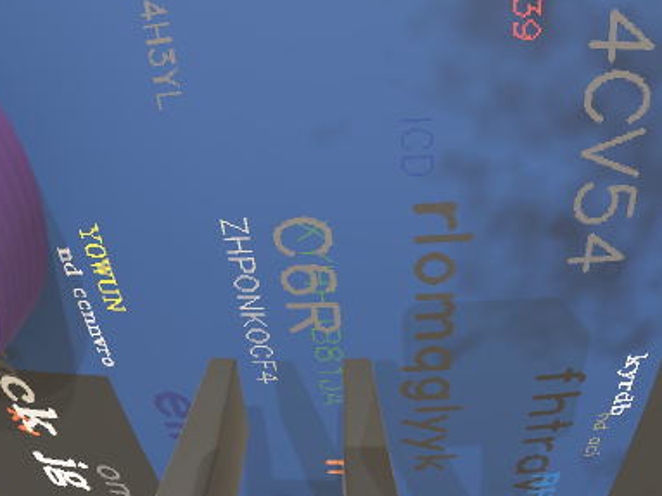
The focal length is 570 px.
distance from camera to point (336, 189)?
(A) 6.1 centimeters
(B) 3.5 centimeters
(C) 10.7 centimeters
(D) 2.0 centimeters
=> (C)
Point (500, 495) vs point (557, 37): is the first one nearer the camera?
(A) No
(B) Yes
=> (A)
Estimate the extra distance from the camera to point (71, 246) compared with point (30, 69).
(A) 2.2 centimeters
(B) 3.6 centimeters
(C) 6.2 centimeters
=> (A)
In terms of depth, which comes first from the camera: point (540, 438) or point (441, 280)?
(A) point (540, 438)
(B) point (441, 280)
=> (B)
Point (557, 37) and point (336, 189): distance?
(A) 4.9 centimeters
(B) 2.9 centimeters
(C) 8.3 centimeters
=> (A)
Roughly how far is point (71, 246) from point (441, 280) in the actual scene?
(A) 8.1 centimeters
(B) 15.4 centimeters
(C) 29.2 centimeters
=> (A)
